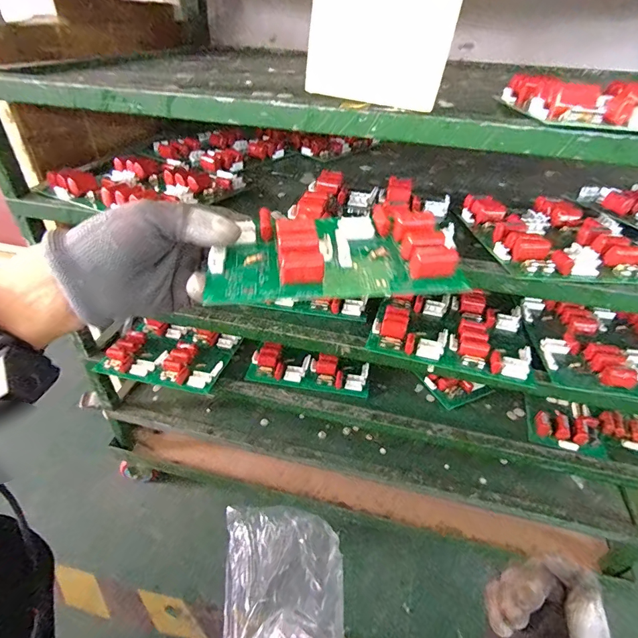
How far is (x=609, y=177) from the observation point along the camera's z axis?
1.913ft

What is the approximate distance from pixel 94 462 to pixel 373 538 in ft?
1.957

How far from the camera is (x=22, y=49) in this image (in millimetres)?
476

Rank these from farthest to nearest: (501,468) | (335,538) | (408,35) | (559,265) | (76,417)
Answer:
(76,417), (335,538), (501,468), (559,265), (408,35)

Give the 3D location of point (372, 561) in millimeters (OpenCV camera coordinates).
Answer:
(94, 424, 678)

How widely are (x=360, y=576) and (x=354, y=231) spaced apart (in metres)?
0.634

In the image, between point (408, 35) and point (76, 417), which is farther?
point (76, 417)

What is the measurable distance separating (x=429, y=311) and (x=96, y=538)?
726 millimetres

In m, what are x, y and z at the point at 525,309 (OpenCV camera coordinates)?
(0.271, -0.013, 0.508)

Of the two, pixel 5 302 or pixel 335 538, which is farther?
pixel 335 538

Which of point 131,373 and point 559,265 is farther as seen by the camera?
point 131,373

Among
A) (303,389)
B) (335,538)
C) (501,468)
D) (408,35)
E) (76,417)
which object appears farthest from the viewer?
(76,417)

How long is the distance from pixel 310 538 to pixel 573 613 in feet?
1.724

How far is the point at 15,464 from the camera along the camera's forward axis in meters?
0.819

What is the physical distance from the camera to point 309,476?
27.19 inches

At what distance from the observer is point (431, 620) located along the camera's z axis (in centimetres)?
60.9

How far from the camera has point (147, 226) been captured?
248 millimetres

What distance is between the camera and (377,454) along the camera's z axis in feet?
2.026

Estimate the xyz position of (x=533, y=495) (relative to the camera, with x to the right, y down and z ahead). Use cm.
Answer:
(31.3, 25.7, 56.5)

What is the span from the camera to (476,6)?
2.265ft

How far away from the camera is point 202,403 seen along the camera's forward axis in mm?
675

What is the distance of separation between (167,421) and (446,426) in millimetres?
449

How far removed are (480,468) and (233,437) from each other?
394 mm
